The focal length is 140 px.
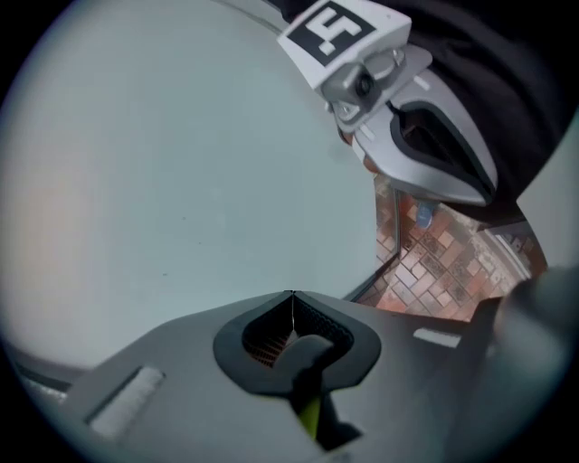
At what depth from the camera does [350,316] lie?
0.065 m

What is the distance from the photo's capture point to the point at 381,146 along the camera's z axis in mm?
77

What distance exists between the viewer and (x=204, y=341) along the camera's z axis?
0.150 ft

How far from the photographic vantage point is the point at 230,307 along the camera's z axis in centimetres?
7.5

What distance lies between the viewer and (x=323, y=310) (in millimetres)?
73

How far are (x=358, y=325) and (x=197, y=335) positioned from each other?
80 mm

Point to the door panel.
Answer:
(181,163)

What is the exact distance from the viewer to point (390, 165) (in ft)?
0.253

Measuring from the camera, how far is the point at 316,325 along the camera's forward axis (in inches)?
3.05

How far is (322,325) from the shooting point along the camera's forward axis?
2.84 inches

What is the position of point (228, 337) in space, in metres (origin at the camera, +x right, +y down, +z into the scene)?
(-0.029, 0.050, 0.051)

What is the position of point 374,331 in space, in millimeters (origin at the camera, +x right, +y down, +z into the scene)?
(40, 49, 51)
